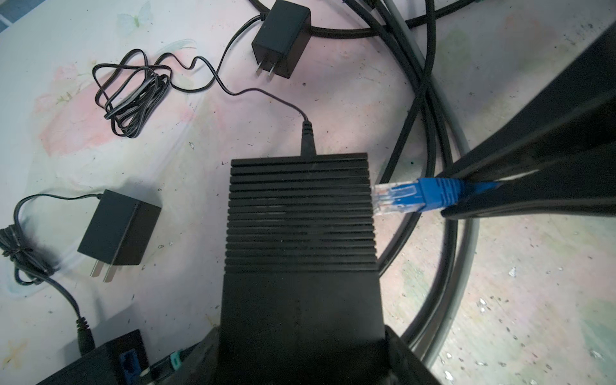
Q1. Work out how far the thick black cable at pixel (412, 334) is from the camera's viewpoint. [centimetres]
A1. 15.0cm

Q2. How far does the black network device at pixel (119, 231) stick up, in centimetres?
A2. 2.6cm

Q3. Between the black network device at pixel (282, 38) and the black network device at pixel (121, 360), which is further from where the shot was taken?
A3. The black network device at pixel (282, 38)

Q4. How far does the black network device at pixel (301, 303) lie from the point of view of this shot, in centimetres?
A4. 8.6cm

